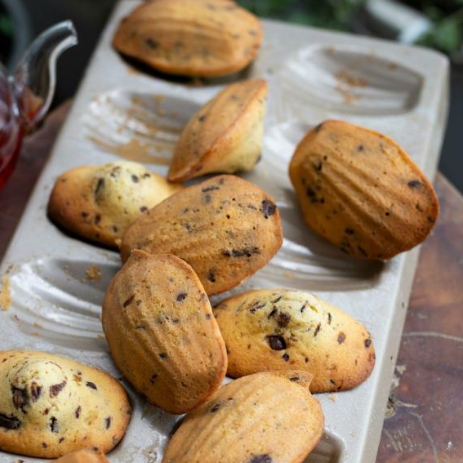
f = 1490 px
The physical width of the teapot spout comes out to 20 mm.
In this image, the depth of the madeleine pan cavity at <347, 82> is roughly 811 mm.
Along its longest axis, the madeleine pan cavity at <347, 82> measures 77 mm.
